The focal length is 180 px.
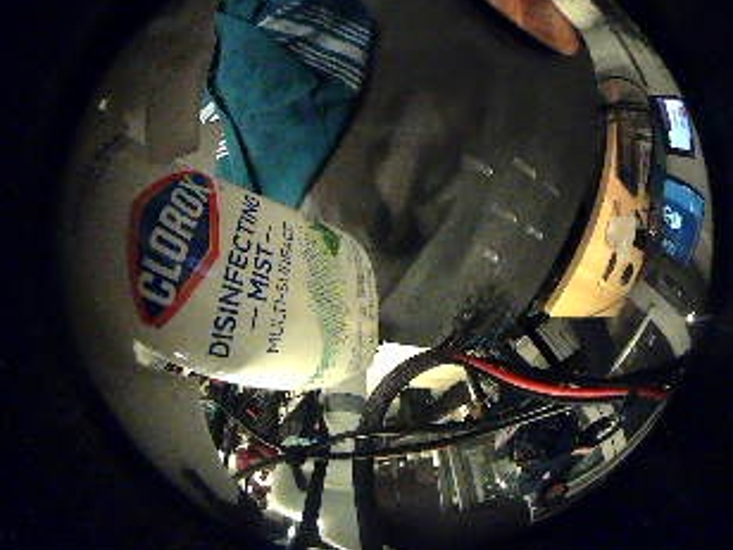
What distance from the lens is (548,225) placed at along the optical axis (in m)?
0.19

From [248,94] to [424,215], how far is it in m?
0.26

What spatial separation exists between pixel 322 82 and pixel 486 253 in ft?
0.99

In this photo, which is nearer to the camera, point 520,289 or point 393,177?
point 393,177

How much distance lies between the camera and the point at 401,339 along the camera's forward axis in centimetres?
32.0

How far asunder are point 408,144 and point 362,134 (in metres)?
0.05

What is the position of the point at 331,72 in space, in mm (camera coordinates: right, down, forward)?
(-44, -200, 105)

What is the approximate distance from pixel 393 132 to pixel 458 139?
0.08m

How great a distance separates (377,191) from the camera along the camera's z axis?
0.623 ft

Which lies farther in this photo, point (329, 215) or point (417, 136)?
point (329, 215)

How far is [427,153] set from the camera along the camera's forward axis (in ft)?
0.53

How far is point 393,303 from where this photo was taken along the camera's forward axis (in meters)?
0.28

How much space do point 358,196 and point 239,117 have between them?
0.599 ft

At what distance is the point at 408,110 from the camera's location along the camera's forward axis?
0.449 feet

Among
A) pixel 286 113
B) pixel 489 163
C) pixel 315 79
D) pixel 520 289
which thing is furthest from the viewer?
pixel 520 289

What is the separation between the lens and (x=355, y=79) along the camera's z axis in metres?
0.11

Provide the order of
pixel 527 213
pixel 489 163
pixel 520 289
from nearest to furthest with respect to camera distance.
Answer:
pixel 489 163, pixel 527 213, pixel 520 289

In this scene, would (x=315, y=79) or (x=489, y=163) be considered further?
(x=489, y=163)

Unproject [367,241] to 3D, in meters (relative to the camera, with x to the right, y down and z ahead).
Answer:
(0.001, -0.042, 0.224)

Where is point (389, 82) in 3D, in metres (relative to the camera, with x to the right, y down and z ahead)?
(0.019, -0.205, 0.120)

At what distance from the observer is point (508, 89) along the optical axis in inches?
3.82

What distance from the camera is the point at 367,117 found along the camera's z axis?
0.14 metres

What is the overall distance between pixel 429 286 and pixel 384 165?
0.18 meters
